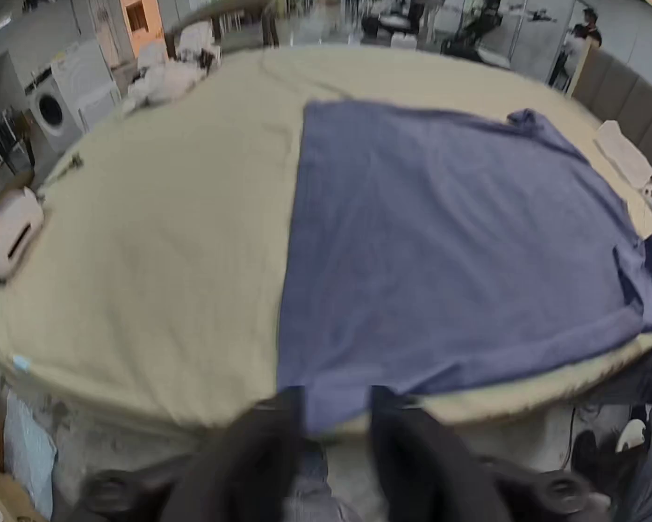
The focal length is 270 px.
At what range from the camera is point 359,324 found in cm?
21.1

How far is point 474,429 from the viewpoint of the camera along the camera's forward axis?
17.1 centimetres

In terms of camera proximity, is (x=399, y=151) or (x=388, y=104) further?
(x=388, y=104)

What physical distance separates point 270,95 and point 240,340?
0.493 m

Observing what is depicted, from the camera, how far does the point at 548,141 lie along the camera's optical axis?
402mm

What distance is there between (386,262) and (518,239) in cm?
17.6

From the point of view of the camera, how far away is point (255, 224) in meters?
0.274

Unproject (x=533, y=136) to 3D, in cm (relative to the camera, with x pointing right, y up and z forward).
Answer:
(43.1, 27.0, 40.5)

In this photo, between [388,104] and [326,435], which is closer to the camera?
[326,435]

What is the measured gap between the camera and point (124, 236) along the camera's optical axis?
274mm

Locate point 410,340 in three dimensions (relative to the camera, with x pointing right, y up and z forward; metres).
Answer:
(0.069, -0.065, 0.202)

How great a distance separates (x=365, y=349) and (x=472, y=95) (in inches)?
26.79

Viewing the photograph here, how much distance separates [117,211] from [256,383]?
0.320 meters

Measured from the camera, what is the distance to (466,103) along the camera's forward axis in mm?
482

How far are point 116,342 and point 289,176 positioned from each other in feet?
0.886

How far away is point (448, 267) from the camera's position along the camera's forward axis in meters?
0.240

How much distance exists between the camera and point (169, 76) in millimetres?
509

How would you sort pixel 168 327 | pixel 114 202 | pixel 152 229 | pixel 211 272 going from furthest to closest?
pixel 114 202 > pixel 152 229 > pixel 211 272 > pixel 168 327

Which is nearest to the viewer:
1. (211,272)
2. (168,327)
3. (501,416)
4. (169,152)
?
(501,416)

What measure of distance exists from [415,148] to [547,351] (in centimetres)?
31.2

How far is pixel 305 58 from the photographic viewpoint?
661 millimetres

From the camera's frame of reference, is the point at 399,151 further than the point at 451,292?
Yes

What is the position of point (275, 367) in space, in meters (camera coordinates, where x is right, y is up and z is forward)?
(-0.040, -0.083, 0.193)
